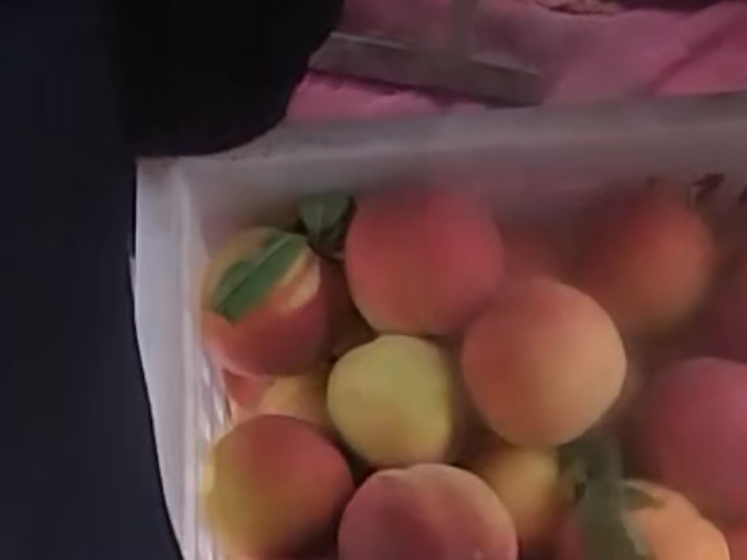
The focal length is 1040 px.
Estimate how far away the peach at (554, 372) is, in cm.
42.6
